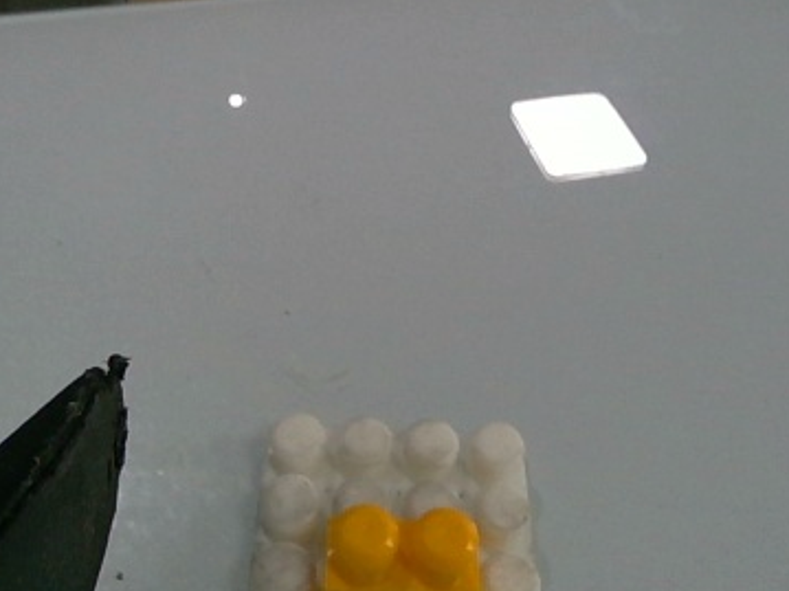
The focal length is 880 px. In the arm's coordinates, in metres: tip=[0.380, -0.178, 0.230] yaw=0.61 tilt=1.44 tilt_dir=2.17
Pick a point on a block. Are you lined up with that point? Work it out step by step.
Block: at (403, 572)
Going straight down, the gripper lands: below the image
Error right in the image ≈ 0.032 m
Error up in the image ≈ 0.110 m
Image right, in the arm's axes = (cos(yaw), sin(yaw)) = (cos(0.61), sin(0.61)) = (0.820, 0.573)
Image up, in the arm's axes = (-sin(yaw), cos(yaw)) = (-0.573, 0.820)
Move = error right × image right + error up × image up = 0.032 × (0.820, 0.573) + 0.110 × (-0.573, 0.820) = (-0.037, 0.109) m
New position = tip + move = (0.380, -0.178) + (-0.037, 0.109) = (0.343, -0.069) m
Length of the move = √((-0.037)² + 0.109²) = 0.115 m
Lined up (within 0.02 m)? 0.115 ≥ 0.02, so no
